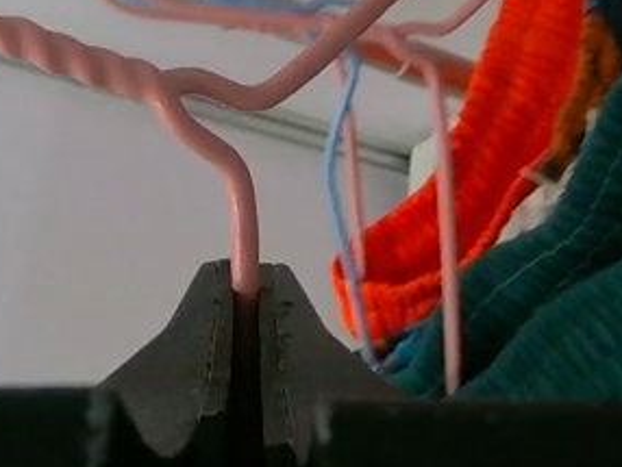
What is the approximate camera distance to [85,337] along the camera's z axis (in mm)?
913

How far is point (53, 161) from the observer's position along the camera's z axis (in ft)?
2.995

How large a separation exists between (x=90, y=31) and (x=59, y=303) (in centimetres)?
30.4

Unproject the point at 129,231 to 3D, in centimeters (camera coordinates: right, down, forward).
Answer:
(-19.8, -0.8, 94.4)

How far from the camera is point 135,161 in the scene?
0.955 meters

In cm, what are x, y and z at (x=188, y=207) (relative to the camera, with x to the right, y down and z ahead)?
(-13.7, -3.6, 97.6)

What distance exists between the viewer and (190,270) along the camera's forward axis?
97.0 cm

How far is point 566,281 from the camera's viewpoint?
0.302 meters

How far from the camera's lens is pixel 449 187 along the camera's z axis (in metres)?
0.355

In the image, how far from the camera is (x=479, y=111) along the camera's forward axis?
0.358m

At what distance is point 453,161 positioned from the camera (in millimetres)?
361

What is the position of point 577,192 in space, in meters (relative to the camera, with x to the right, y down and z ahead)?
(0.090, -0.015, 0.286)

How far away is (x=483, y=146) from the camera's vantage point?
0.361m

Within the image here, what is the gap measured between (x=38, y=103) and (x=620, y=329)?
2.492ft
